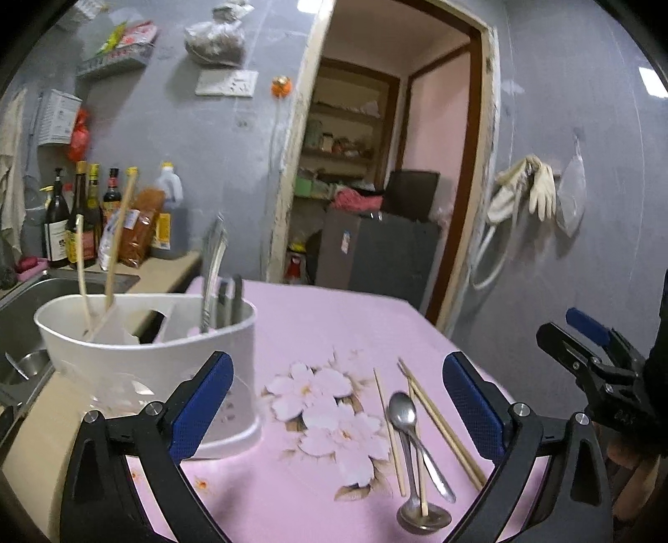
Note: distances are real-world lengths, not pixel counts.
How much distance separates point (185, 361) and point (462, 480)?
0.842ft

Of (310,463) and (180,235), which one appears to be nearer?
(310,463)

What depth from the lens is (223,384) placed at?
0.306 ft

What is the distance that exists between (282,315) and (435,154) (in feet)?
4.607

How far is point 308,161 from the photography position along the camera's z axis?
1.835 meters

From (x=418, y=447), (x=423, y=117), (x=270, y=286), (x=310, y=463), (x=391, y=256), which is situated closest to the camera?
(x=310, y=463)

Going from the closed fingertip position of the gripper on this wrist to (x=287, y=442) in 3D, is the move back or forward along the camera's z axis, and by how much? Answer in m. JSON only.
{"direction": "forward", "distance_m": 0.068}

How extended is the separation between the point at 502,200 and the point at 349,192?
3.981 ft

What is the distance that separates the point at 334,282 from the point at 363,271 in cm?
22.0

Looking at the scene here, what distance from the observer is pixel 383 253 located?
1229 millimetres

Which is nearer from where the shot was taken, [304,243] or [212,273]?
[212,273]

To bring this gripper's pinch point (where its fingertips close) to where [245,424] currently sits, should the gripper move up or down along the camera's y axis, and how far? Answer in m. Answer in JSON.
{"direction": "down", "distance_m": 0.083}

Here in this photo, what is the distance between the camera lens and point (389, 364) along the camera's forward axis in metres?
0.344

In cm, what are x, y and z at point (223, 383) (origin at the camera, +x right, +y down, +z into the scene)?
(-4.6, 4.2, 9.3)

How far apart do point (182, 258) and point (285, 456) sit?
1.924ft

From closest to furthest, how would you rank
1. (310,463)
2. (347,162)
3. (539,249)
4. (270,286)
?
1. (310,463)
2. (270,286)
3. (539,249)
4. (347,162)

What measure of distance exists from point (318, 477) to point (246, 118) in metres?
0.768

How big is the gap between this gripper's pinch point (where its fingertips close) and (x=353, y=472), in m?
0.138

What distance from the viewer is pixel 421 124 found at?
145.4 centimetres

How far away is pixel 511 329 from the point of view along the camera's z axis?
79.0 cm

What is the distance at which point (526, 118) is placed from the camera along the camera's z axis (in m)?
0.661

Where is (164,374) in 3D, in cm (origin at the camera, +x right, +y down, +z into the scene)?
(-10.3, 5.6, 12.3)

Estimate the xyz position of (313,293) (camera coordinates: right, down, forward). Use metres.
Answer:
(-0.044, 0.024, 0.517)

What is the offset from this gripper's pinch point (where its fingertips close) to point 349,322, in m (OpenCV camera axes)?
(0.025, 0.035, 0.308)

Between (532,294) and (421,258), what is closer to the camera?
(532,294)

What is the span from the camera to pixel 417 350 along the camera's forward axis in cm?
38.7

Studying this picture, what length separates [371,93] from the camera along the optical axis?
5.718 ft
